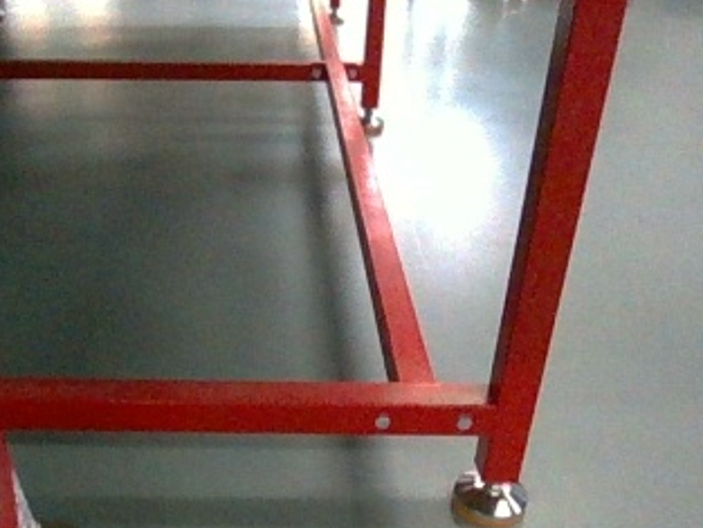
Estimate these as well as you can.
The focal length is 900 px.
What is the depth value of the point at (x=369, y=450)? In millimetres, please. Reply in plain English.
Looking through the camera, the point at (x=369, y=450) is about 1050 millimetres away.
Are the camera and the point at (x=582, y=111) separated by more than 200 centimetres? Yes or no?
No.
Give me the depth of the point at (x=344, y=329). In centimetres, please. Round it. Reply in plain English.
The range from the camera to the point at (x=344, y=329) is 131 centimetres.
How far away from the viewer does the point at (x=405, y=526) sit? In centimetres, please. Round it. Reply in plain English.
The distance from the camera to the point at (x=405, y=526) is 94 centimetres.
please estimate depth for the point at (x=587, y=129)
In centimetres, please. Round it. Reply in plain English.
The range from the camera to the point at (x=587, y=129) is 77 centimetres.
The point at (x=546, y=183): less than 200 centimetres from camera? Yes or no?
Yes.
